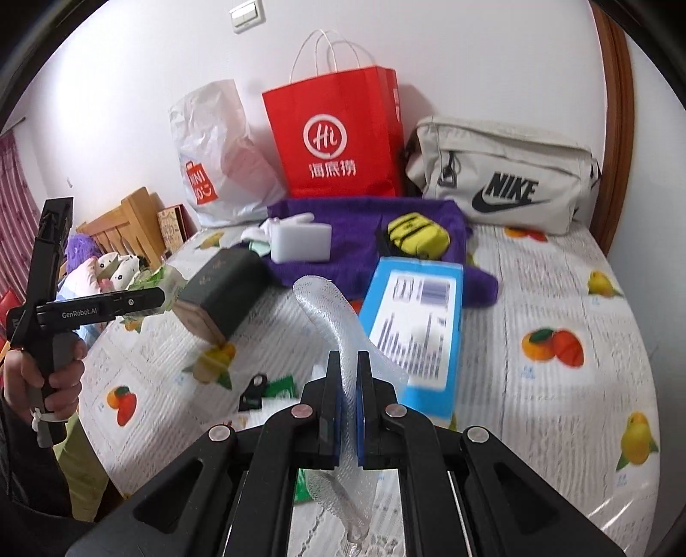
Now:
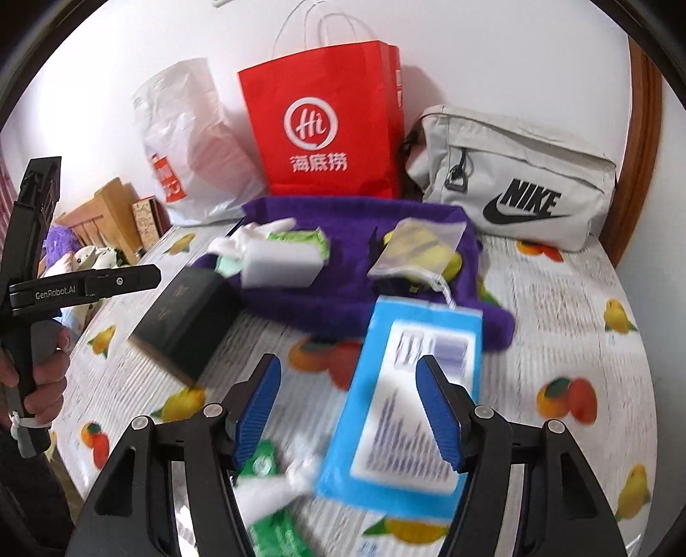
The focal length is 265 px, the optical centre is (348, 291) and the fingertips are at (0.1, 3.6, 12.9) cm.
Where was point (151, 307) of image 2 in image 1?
[192, 278]
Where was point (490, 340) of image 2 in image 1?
[475, 296]
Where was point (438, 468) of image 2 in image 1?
[429, 369]
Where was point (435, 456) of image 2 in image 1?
[426, 360]
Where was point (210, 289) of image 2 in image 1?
[245, 262]
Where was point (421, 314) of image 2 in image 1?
[413, 267]
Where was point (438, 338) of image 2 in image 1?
[426, 281]
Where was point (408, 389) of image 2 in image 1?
[403, 313]
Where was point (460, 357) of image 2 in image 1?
[444, 294]
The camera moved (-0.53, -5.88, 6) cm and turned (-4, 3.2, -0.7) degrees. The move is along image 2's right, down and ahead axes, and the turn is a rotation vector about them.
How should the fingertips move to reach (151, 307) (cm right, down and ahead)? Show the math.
Same point in image 1: (192, 278)
Lens distortion: too large to triangulate
Estimated depth: about 23.5 cm
Right of the camera: about -21.9 cm
Down from the camera: about 1.8 cm
Offset = (right, down, depth) - fingertips = (-21.9, 1.8, 23.5) - (0.1, 3.6, 12.9) = (-22.0, -1.8, 10.6) cm
Between the fingers? no
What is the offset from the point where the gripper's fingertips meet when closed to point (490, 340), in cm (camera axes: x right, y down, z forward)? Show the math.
Same point in image 1: (475, 296)
Lens distortion: too large to triangulate
Estimated depth: about 22.3 cm
Right of the camera: about 13.5 cm
Down from the camera: about 4.7 cm
Offset = (right, down, depth) - fingertips = (13.5, 4.7, 22.3) - (0.1, 3.6, 12.9) = (13.4, 1.1, 9.4) cm
Between the fingers? no
